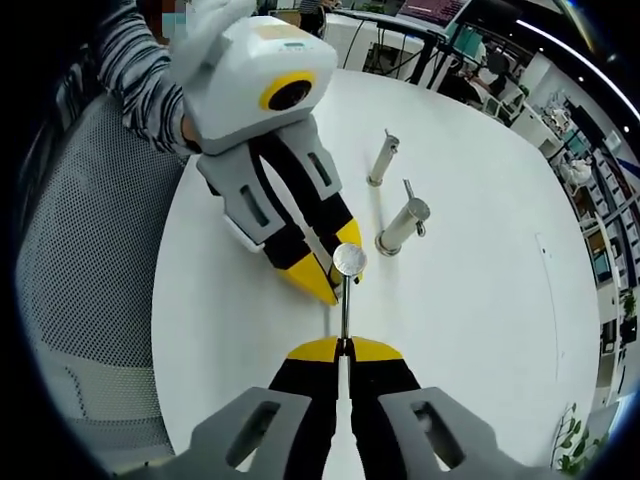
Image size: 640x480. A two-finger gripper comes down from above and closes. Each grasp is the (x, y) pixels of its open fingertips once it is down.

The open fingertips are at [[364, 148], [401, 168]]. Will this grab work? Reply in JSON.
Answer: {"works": true}

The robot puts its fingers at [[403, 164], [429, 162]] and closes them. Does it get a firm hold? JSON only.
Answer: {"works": false, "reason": "misses"}

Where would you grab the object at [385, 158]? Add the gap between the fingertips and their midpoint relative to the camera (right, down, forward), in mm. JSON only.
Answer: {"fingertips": [[366, 162], [400, 161]], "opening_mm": 41, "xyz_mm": [52, -84, 200]}

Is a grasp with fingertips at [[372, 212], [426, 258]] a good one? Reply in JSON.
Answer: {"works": true}

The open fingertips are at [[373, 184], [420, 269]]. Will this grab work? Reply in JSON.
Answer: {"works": true}

